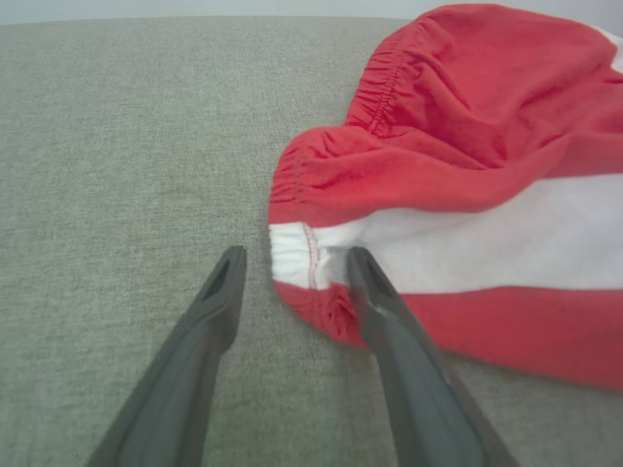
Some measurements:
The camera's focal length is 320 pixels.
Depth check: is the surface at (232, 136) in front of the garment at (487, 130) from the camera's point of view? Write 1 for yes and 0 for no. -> 0
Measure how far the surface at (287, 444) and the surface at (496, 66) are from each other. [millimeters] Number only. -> 193
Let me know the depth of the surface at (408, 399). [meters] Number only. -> 0.065
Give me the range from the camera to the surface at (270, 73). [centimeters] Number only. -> 19.1
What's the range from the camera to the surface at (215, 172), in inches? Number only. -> 5.4
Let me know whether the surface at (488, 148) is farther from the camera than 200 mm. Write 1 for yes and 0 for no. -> 0
